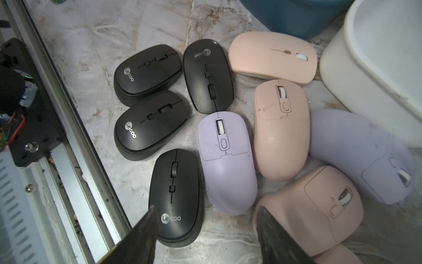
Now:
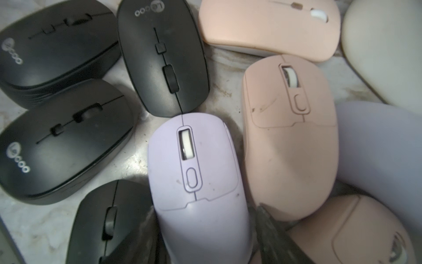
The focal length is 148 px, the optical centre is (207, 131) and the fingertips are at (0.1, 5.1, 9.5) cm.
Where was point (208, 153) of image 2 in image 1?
[233, 132]
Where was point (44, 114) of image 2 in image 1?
[143, 107]
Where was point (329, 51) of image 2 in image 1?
[309, 77]
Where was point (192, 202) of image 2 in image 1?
[224, 155]
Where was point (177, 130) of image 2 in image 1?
[215, 119]
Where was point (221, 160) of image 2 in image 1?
[240, 136]
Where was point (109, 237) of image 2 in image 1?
[173, 177]
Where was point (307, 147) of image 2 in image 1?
[289, 130]
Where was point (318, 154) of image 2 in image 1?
[295, 134]
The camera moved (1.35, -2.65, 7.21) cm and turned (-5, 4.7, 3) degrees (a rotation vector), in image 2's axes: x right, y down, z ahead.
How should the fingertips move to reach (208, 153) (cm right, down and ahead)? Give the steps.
In image 1: (233, 132)
Lens distortion: small
Without the rotation = (233, 132) rotated by (5, -4.7, -3) degrees = (220, 118)
Parallax in y = 118 − 153 = -35 px
Pixels from centre = 118 − 131 = -13 px
Depth = (focal length × move down − pixels from centre × move ahead) ÷ parallax = (148 × (-2.65) − (-13) × 7.21) ÷ (-35) = (-392.2 − (-93.73)) ÷ (-35) = -298.47 ÷ (-35) = 8.5 cm
Right of the camera = (x − centre x) × depth ÷ focal length = (208 − 207) × 8.5 ÷ 148 = 0.1 cm
Down from the camera = (y − centre y) × depth ÷ focal length = (153 − 131) × 8.5 ÷ 148 = 1.3 cm
From the fingertips = (right, down, depth) − fingertips = (0.1, 1.3, 8.5) − (0.1, 5.1, 9.5) = (0.0, -3.8, -1.0) cm
Between the fingers? no
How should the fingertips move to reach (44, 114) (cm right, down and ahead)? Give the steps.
In image 1: (143, 107)
Lens distortion: small
Without the rotation = (143, 107) rotated by (5, -4.7, -3) degrees = (125, 96)
Parallax in x = 125 − 44 = 81 px
Pixels from centre = 125 − 207 = -82 px
Depth = (focal length × move right − pixels from centre × move ahead) ÷ parallax = (148 × 1.35 − (-82) × 7.21) ÷ 81 = (199.8 − (-591.22)) ÷ 81 = 791.02 ÷ 81 = 9.8 cm
Right of the camera ≈ -10.9 cm
Down from the camera ≈ -1.0 cm
From the fingertips = (right, down, depth) − fingertips = (-10.9, -1.0, 9.8) − (0.1, 5.1, 9.5) = (-11.0, -6.1, 0.3) cm
Between the fingers? no
